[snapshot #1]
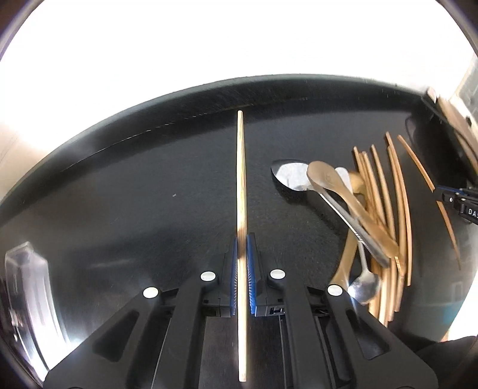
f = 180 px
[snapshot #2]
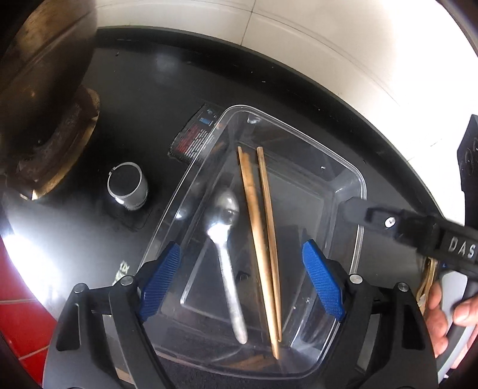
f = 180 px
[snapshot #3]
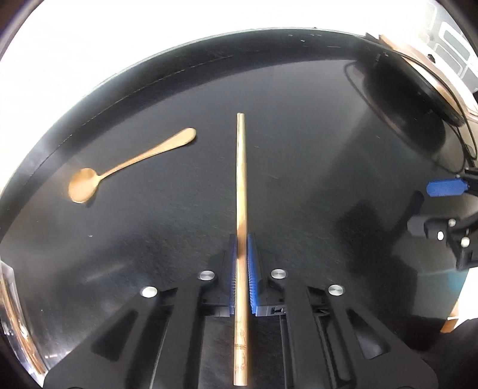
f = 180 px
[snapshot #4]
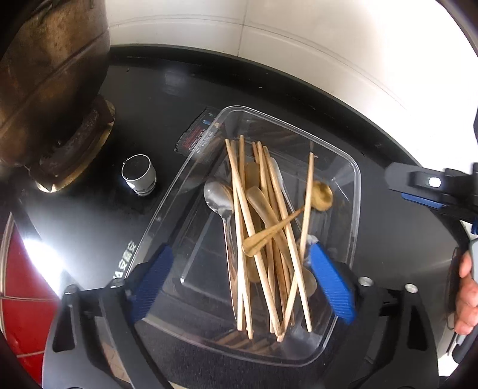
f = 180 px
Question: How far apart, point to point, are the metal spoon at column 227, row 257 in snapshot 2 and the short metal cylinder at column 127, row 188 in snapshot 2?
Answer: Approximately 12.3 cm.

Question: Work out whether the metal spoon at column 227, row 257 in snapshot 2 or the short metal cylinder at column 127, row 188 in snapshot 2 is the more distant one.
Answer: The metal spoon.

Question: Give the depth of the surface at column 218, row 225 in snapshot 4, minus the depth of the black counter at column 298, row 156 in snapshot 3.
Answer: 4.0 cm.

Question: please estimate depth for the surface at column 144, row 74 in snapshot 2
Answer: Approximately 23.0 cm.

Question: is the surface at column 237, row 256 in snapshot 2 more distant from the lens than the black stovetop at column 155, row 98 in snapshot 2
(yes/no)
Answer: No.

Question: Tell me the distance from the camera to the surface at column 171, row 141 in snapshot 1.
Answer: Approximately 22.9 cm.

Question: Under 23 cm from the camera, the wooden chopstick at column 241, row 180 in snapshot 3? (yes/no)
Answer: Yes.

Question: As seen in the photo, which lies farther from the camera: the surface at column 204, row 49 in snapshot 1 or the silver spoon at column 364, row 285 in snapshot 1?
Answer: The surface at column 204, row 49 in snapshot 1.

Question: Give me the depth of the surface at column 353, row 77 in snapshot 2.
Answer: Approximately 21.6 cm.

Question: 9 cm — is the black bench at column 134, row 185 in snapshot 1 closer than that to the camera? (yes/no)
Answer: No.

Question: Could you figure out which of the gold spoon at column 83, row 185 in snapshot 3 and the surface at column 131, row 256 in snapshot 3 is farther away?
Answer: The gold spoon at column 83, row 185 in snapshot 3.

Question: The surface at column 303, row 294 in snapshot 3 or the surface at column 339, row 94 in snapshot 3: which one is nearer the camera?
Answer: The surface at column 303, row 294 in snapshot 3.

